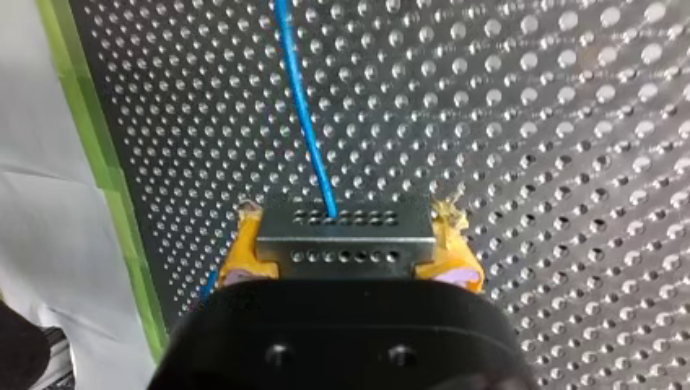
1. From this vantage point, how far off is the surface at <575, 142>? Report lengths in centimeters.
around 30 centimeters
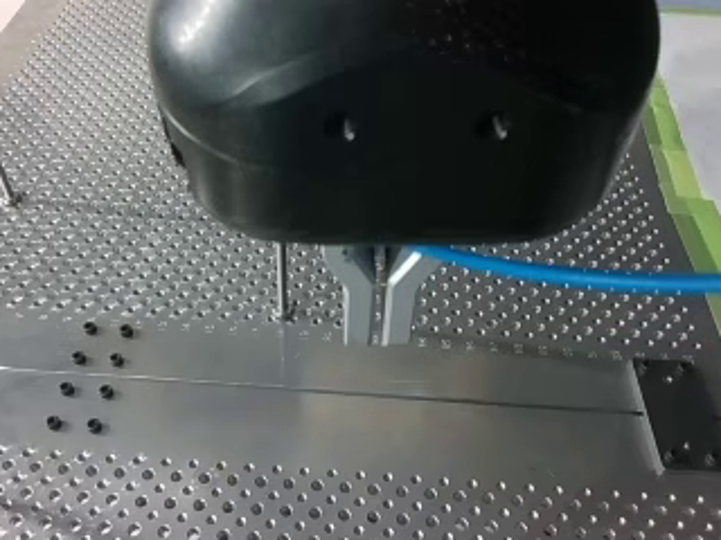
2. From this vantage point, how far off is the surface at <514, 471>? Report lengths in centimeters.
around 50 centimeters
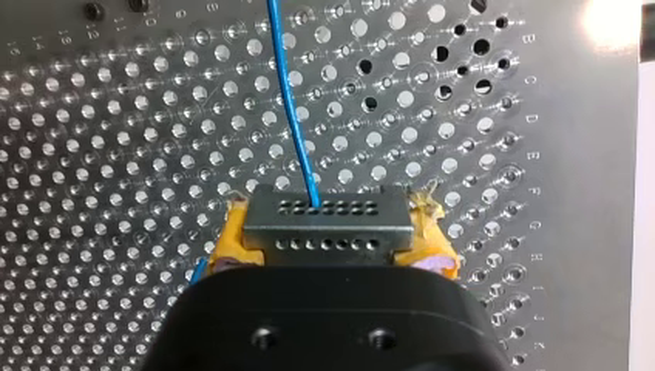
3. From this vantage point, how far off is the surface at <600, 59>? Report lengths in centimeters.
around 25 centimeters
